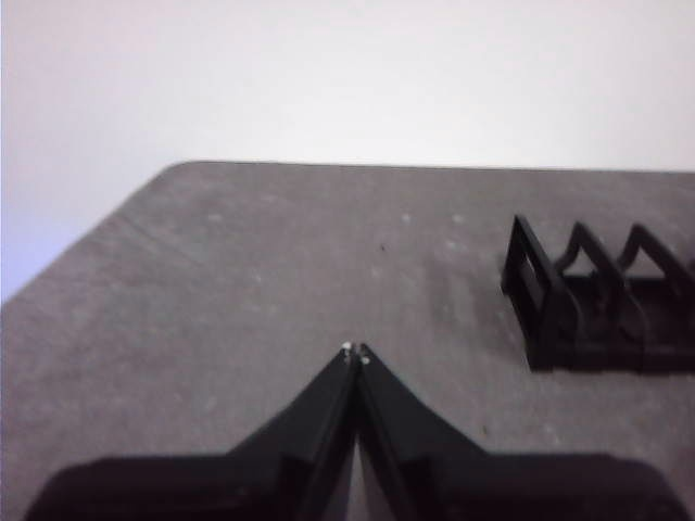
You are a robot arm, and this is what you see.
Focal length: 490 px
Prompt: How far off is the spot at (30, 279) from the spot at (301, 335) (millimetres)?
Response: 284

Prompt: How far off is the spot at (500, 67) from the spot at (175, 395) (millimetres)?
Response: 617

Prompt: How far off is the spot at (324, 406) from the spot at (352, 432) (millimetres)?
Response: 21

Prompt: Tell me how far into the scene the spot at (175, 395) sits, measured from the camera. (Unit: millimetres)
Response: 351

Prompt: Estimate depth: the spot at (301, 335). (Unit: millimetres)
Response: 410

